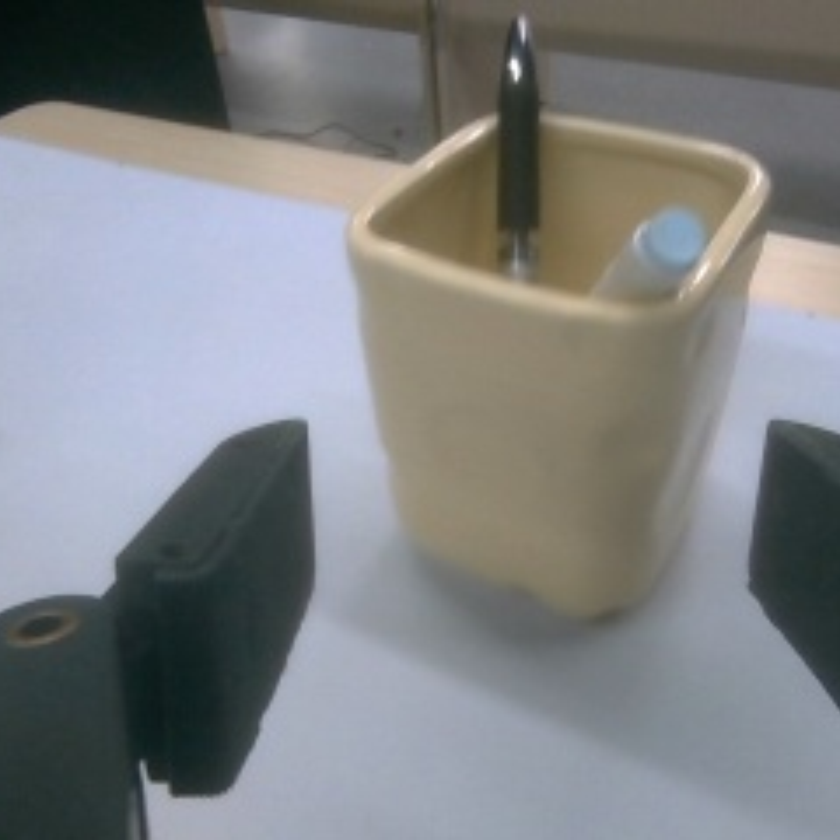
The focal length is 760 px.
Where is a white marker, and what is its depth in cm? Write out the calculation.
Location: (645, 271)
Edges: (628, 299), (691, 211)
Span in the image = sqrt((691 - 628)^2 + (299 - 211)^2) = 108 px
Actual span: about 1.9 cm
Depth = focal length * actual span / span in the image = 760 * 1.9 / 108 = 13.4 cm
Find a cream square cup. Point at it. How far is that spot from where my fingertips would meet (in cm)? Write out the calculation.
Where the fingertips would meet: at (528, 464), depth: about 11.2 cm
Cream square cup: at (547, 390), depth: about 15.9 cm
Ahead = object depth - fingertip depth = 15.9 - 11.2 = 4.7 cm
Right of the fingertips: about 0.8 cm
Down from the fingertips: about -1.3 cm
Distance = sqrt(ahead^2 + right^2 + down^2) = sqrt(4.7^2 + 0.8^2 + (-1.3)^2) = 4.9 cm
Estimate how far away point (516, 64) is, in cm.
19.5
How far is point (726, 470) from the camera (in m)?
0.264
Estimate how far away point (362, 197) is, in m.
0.452
